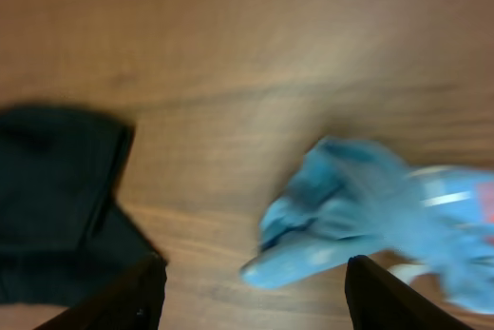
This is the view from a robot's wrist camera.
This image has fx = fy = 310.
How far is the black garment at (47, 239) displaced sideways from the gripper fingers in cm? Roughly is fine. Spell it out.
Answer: left twenty centimetres
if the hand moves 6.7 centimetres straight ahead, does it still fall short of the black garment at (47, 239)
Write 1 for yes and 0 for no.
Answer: 1
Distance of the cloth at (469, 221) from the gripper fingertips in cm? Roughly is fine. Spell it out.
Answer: twenty centimetres
